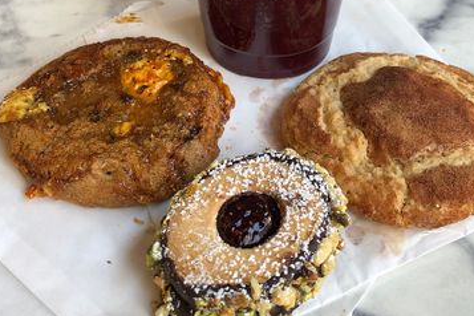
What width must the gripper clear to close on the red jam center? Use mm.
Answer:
Around 22mm.
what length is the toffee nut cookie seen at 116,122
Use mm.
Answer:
Around 90mm.
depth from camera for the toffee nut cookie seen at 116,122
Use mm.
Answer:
Around 403mm.
